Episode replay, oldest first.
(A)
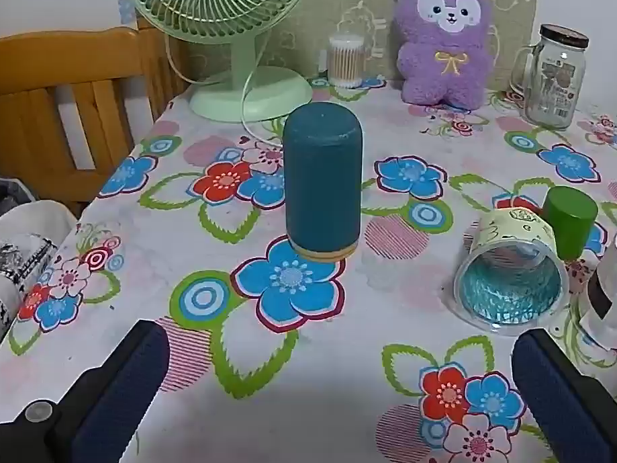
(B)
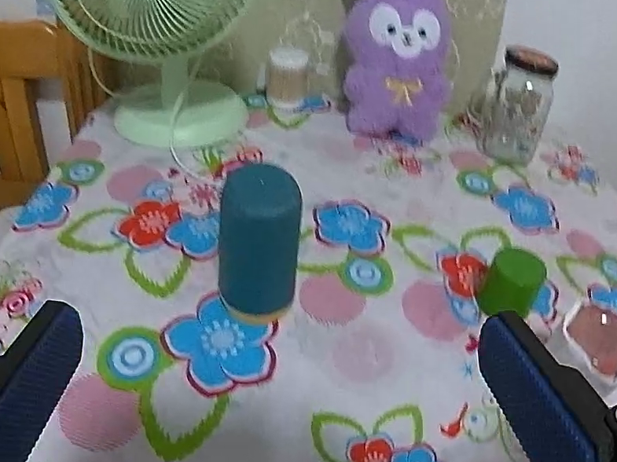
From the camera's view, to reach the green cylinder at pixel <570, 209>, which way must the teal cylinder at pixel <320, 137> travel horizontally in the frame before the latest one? right
